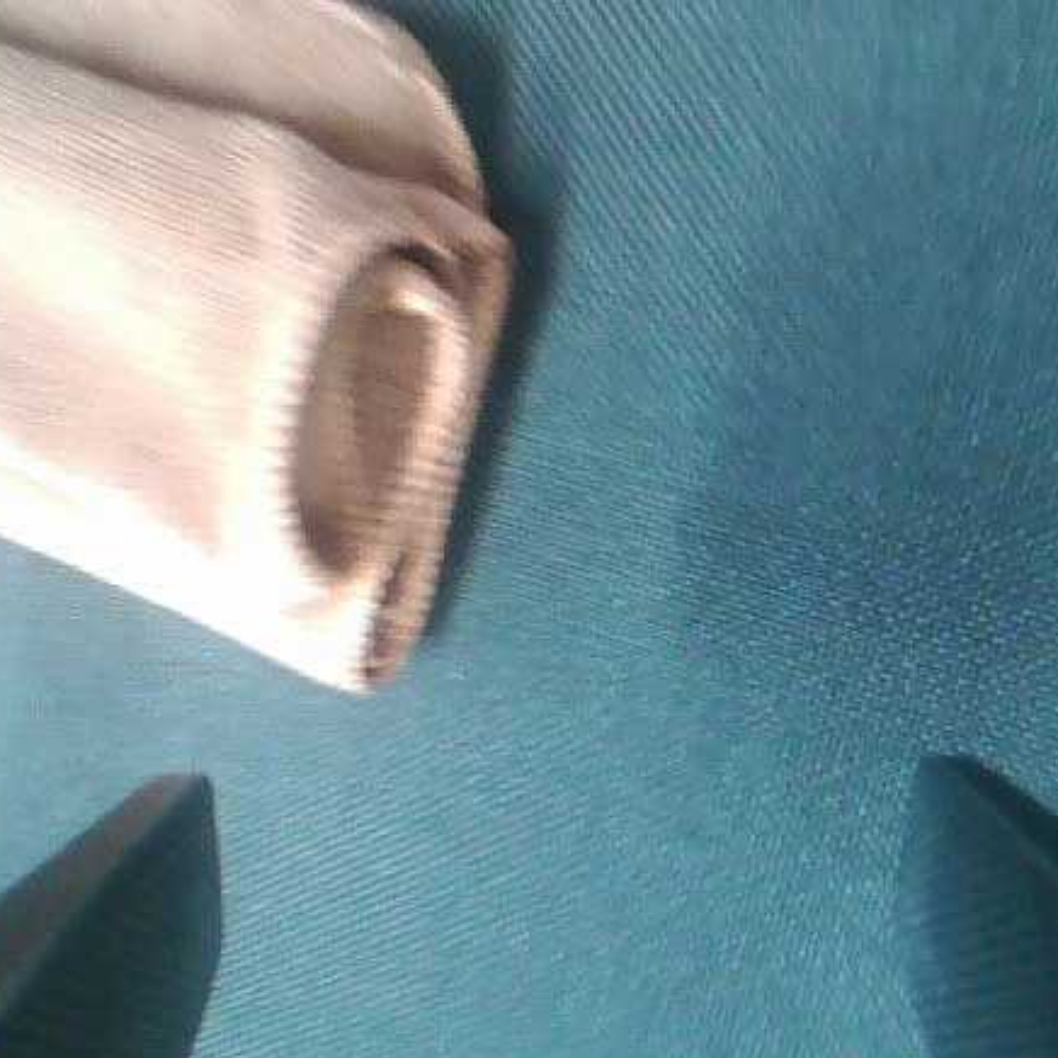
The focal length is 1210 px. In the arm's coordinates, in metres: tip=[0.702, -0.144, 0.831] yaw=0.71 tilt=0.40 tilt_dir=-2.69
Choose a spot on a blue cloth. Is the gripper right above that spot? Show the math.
Blue cloth: pixel (903, 442)
Going straight down, the gripper lands at: (739, 606)
Error right in the picture ≈ 0.023 m
Error up in the picture ≈ 0.029 m
Picture right, in the arm's axes = (cos(yaw), sin(yaw)) = (cos(0.71), sin(0.71)) = (0.758, 0.652)
Picture up, in the arm's axes = (-sin(yaw), cos(yaw)) = (-0.652, 0.758)
Move = error right * picture right + error up * picture up = 0.023 * (0.758, 0.652) + 0.029 * (-0.652, 0.758) = (-0.001, 0.037) m
Goal = tip + move = (0.702, -0.144) + (-0.001, 0.037) = (0.701, -0.107) m
Length of the move = sqrt((-0.001)^2 + 0.037^2) = 0.037 m
Lined up (within 0.02 m)? 0.037 >= 0.02, so no
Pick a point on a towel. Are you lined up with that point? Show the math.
Towel: pixel (83, 370)
Going straight down, the gripper lands at: (739, 606)
Error right in the picture ≈ -0.104 m
Error up in the picture ≈ 0.035 m
Picture right, in the arm's axes = (cos(yaw), sin(yaw)) = (cos(0.71), sin(0.71)) = (0.758, 0.652)
Picture up, in the arm's axes = (-sin(yaw), cos(yaw)) = (-0.652, 0.758)
Move = error right * picture right + error up * picture up = -0.104 * (0.758, 0.652) + 0.035 * (-0.652, 0.758) = (-0.102, -0.041) m
Goal = tip + move = (0.702, -0.144) + (-0.102, -0.041) = (0.600, -0.185) m
Length of the move = sqrt((-0.102)^2 + (-0.041)^2) = 0.110 m
Lined up (within 0.02 m)? 0.110 >= 0.02, so no
